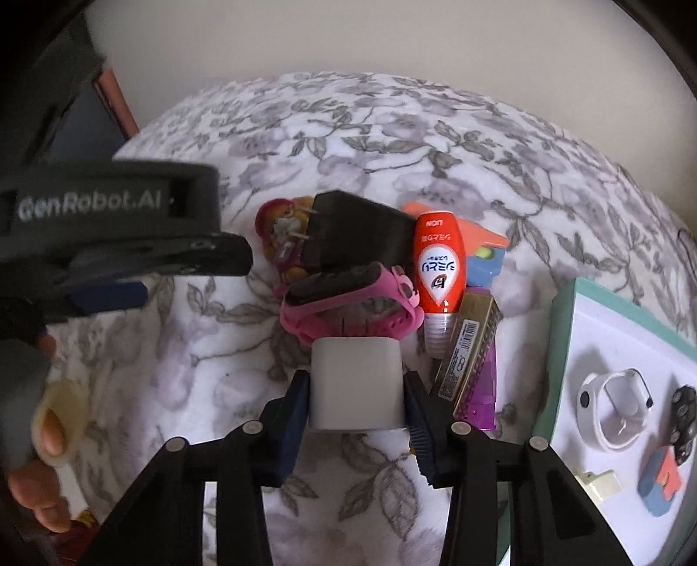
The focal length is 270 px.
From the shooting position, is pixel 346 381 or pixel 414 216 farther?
pixel 414 216

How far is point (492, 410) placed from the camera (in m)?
0.114

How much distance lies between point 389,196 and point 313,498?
0.203 m

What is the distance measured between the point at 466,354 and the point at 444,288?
0.110ft

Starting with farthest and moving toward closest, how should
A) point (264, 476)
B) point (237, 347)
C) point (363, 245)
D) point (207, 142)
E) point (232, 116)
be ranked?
1. point (232, 116)
2. point (207, 142)
3. point (237, 347)
4. point (363, 245)
5. point (264, 476)

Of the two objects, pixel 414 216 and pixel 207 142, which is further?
pixel 207 142

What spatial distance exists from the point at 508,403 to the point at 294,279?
13.4 centimetres

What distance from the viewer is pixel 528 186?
7.29 inches

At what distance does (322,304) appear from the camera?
0.109 m

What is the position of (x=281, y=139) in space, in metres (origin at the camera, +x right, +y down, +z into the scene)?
(-0.078, -0.181, 0.242)

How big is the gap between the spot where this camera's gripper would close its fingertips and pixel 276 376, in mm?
44

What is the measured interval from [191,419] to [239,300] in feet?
0.272

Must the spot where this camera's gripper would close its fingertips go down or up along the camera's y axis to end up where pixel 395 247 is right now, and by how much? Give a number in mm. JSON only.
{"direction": "up", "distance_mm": 66}

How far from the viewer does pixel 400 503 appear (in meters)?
0.106

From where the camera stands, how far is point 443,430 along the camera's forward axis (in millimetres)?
75

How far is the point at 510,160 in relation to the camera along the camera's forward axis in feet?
0.661

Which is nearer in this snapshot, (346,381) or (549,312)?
(346,381)

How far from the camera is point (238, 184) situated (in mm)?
216

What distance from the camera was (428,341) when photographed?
131 millimetres

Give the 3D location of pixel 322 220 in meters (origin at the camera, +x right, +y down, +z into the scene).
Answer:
(-0.014, -0.040, 0.118)

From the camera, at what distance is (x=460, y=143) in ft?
0.704

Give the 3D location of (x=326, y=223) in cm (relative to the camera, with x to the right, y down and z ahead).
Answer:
(-1.2, -3.7, 11.6)

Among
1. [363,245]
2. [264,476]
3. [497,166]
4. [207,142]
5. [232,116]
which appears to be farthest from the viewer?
[232,116]

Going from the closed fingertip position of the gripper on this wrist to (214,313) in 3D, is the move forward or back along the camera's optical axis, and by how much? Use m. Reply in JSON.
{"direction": "forward", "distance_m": 0.031}

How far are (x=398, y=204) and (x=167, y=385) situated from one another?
0.205m

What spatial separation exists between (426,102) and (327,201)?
0.927 ft

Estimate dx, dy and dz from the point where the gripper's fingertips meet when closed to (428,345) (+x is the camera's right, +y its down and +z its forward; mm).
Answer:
(37, -17, 3)
